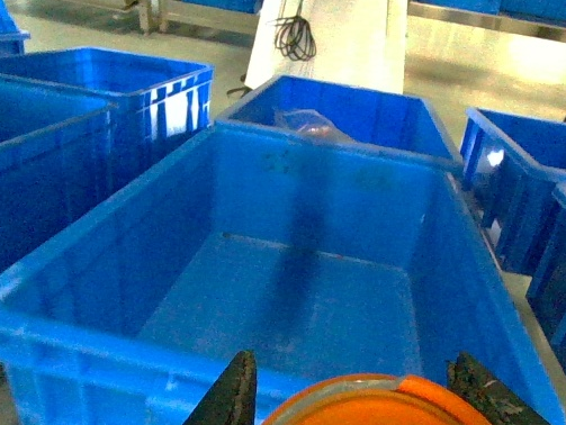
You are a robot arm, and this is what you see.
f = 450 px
Q1. The spot at (335,261): less than 900 mm from camera? Reply YES or NO.
A1. YES

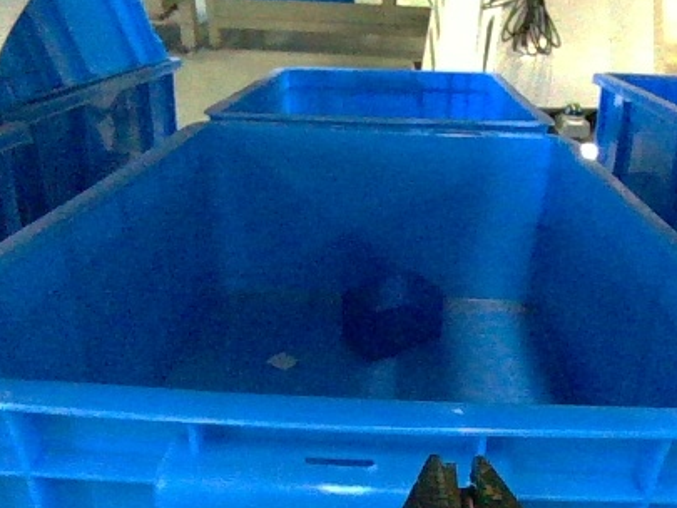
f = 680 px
Q2. The spot at (607,191): less than 200 mm from camera? Reply YES or NO.
A2. NO

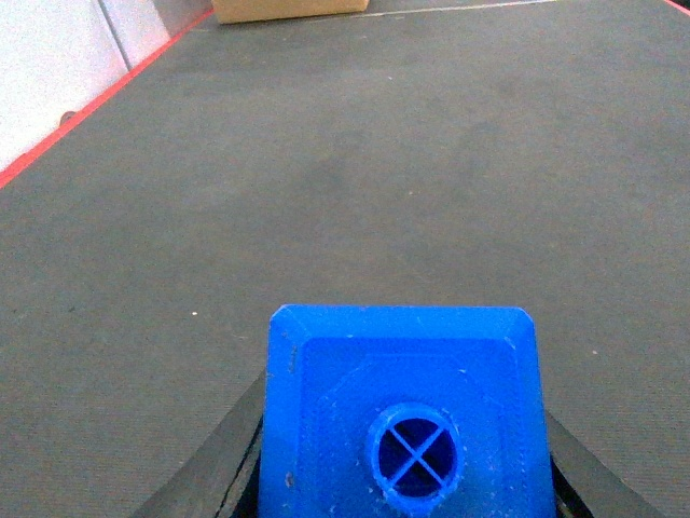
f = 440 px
Q3. The spot at (540,496): less than 37 mm from camera? Reply YES or NO.
A3. NO

